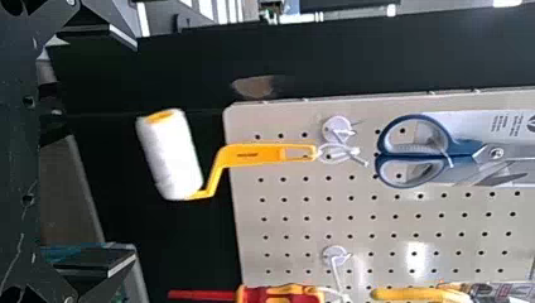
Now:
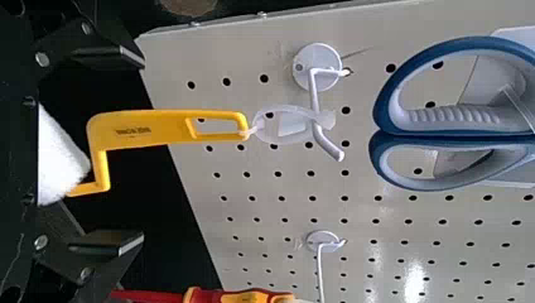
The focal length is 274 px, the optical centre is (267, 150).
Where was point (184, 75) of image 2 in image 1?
[255, 130]
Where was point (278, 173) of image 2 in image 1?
[306, 199]
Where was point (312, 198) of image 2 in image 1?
[328, 218]
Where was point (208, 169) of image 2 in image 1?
[256, 196]
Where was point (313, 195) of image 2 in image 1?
[329, 215]
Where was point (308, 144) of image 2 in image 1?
[328, 178]
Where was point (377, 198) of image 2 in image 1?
[372, 217]
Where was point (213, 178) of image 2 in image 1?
[259, 203]
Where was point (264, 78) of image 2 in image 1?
[304, 135]
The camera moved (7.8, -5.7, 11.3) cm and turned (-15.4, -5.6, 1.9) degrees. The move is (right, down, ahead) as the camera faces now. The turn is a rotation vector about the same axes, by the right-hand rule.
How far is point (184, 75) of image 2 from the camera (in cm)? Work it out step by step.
Same point in image 1: (255, 130)
Lens distortion: small
Corrected for the turn = (255, 130) rotated by (15.4, 5.6, -1.9) degrees = (280, 52)
Shift in x = 280 − 184 = 96 px
Pixels from centre = 280 − 267 = 13 px
Depth = (focal length × move right − pixels from centre × move ahead) ÷ shift = (274 × 7.8 − 13 × 11.3) ÷ 96 = (2137.2 − 146.9) ÷ 96 = 1990.3 ÷ 96 = 20.7 cm
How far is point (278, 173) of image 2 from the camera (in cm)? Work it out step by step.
Same point in image 1: (306, 199)
Lens distortion: small
Corrected for the turn = (306, 199) rotated by (15.4, 5.6, -1.9) degrees = (334, 123)
Shift in x = 334 − 278 = 56 px
Pixels from centre = 334 − 267 = 67 px
Depth = (focal length × move right − pixels from centre × move ahead) ÷ shift = (274 × 7.8 − 67 × 11.3) ÷ 56 = (2137.2 − 757.1) ÷ 56 = 1380.1 ÷ 56 = 24.6 cm
